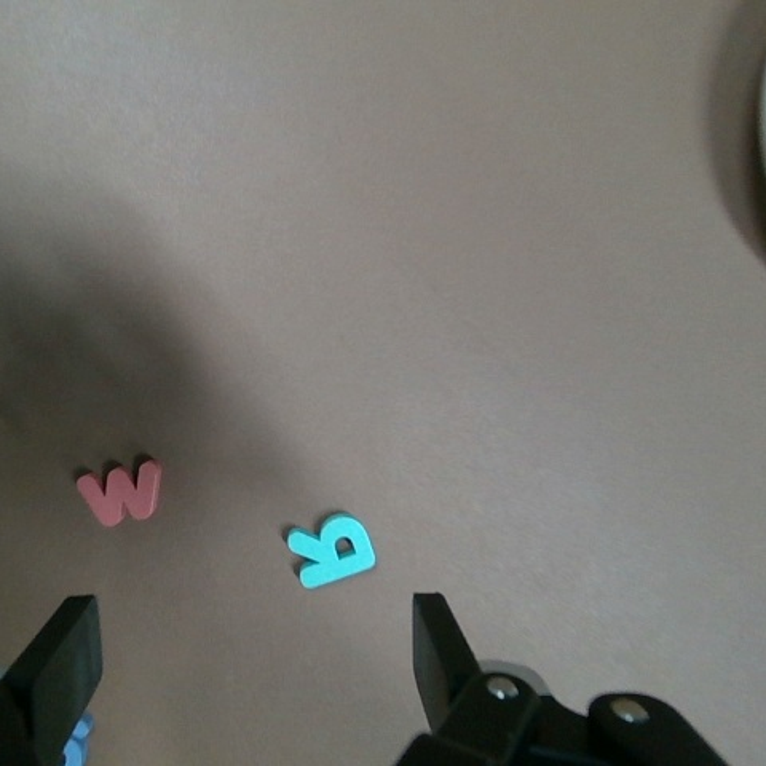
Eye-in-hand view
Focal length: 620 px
(1) The red letter located at (120, 489) is the destination. Which way should the teal letter located at (331, 551) be pushed: left or right?
Solution: left
(2) Is the teal letter located at (331, 551) wider than 1 cm across?
Solution: Yep
